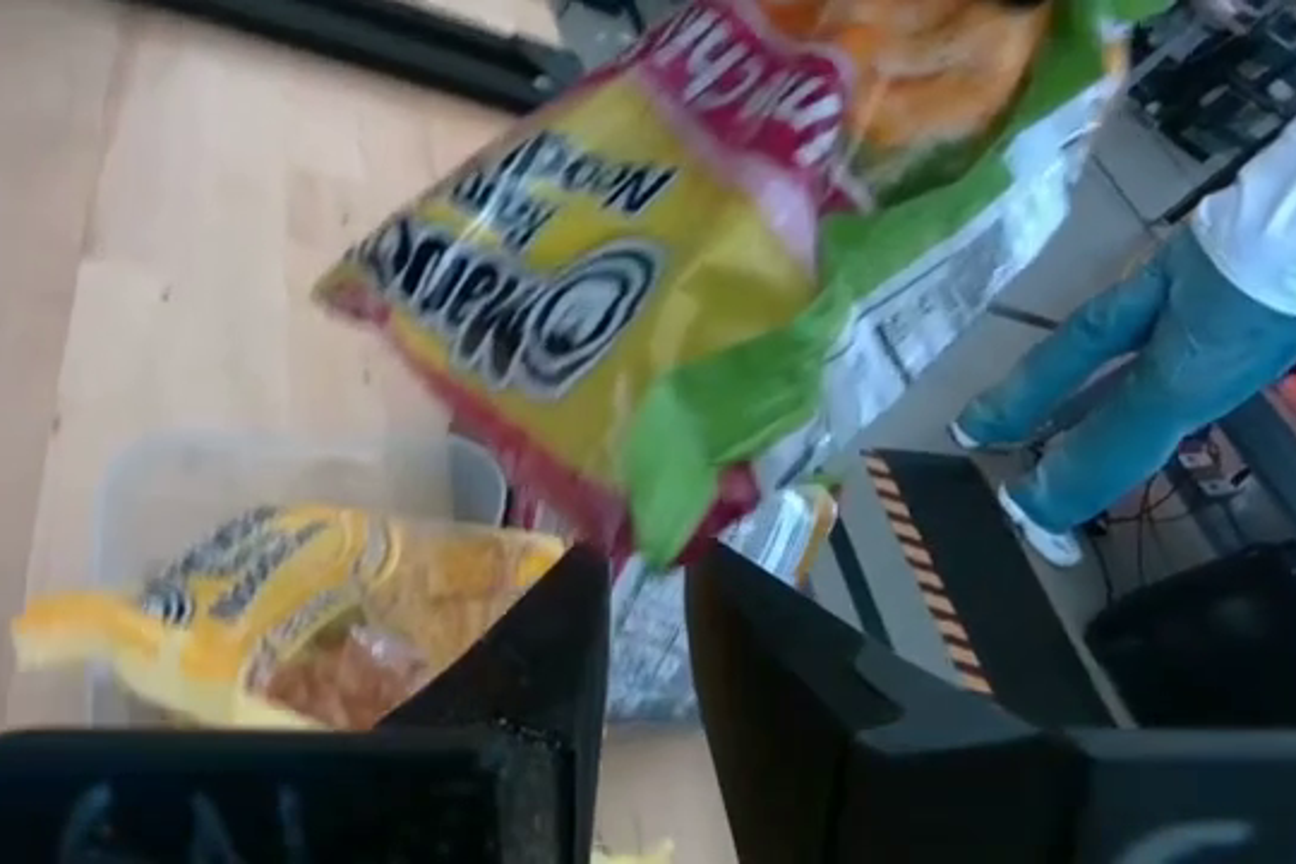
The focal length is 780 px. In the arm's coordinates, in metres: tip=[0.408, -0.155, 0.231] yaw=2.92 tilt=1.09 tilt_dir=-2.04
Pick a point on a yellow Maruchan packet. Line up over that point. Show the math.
Yellow Maruchan packet: pixel (310, 613)
Where the gripper would land: (640, 571)
Offset right in the picture ≈ -0.031 m
Offset up in the picture ≈ 0.040 m, after correcting for the viewing angle (in raw pixels, the point is below the landing spot)
Picture right, in the arm's axes = (cos(yaw), sin(yaw)) = (cos(2.92), sin(2.92)) = (-0.976, 0.220)
Picture up, in the arm's axes = (-sin(yaw), cos(yaw)) = (-0.220, -0.976)
Move = offset right × picture right + offset up × picture up = -0.031 × (-0.976, 0.220) + 0.040 × (-0.220, -0.976) = (0.021, -0.046) m
Goal = tip + move = (0.408, -0.155) + (0.021, -0.046) = (0.429, -0.201) m
Distance to move = √(0.021² + (-0.046)²) = 0.051 m
Lined up before moving (within 0.02 m)? 0.051 ≥ 0.02, so no
